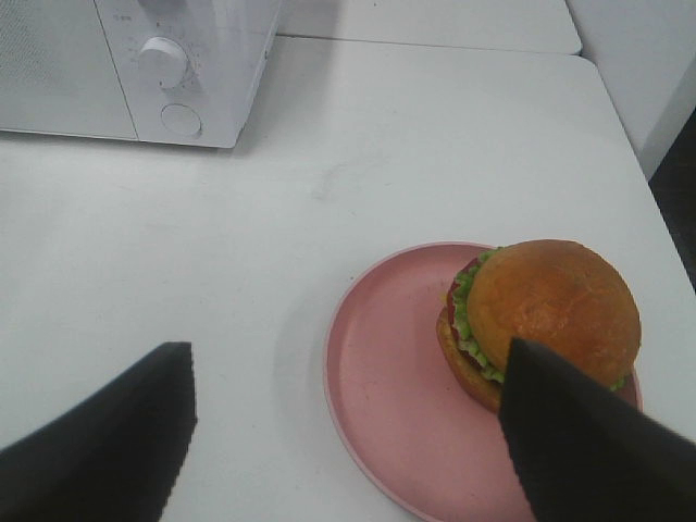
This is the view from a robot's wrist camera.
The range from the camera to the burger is 12 inches.
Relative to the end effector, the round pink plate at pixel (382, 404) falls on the right.
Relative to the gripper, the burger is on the right.
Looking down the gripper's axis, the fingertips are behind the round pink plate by 8 inches.
